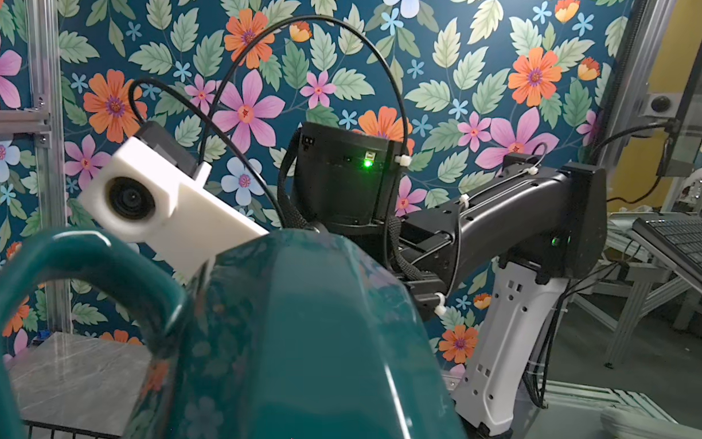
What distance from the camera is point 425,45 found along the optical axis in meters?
0.706

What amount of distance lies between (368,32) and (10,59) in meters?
0.601

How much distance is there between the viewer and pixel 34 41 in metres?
0.622

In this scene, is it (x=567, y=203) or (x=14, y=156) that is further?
(x=14, y=156)

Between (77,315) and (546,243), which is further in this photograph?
(77,315)

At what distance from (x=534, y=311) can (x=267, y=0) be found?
604mm

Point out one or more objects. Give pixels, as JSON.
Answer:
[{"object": "mug", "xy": [308, 404]}]

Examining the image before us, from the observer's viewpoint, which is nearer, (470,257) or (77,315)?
(470,257)

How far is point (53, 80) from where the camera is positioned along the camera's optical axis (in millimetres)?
652

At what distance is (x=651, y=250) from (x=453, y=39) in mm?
484

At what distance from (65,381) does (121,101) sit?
485 millimetres

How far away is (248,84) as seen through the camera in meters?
0.692

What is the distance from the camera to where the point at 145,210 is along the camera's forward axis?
15.7 centimetres

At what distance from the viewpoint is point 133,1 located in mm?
649

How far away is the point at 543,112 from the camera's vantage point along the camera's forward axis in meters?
0.752

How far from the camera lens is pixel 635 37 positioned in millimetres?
724

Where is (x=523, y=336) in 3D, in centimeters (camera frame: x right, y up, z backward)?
(18.6, -12.3, -44.5)

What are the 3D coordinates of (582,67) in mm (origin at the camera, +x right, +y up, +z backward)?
(393, 243, -742)
